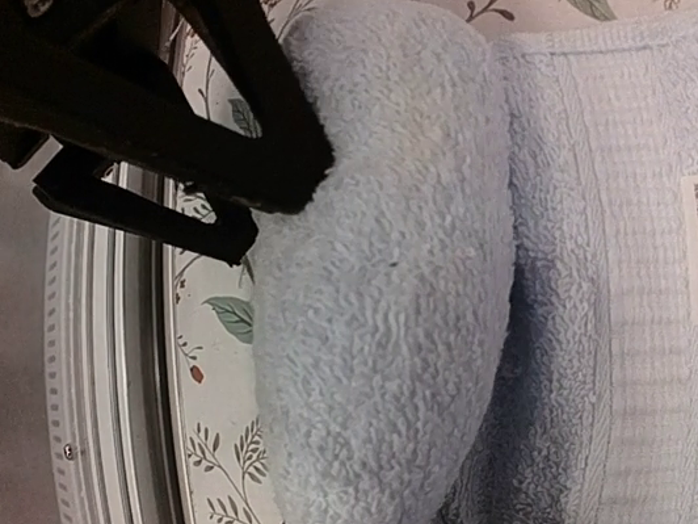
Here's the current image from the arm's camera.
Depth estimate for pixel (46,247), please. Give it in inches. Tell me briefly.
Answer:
In camera coordinates, pixel (46,247) has a depth of 11.4in.
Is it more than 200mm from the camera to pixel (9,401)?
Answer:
Yes
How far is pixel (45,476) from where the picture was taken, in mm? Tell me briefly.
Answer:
The distance from the camera to pixel (45,476) is 256mm.
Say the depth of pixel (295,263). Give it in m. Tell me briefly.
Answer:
Pixel (295,263) is at a depth of 0.077m.
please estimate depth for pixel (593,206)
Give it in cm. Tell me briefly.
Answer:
Pixel (593,206) lies at roughly 9.2cm from the camera.
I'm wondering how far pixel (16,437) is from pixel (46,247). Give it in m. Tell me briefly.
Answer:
Between pixel (46,247) and pixel (16,437), the distance is 0.185m.
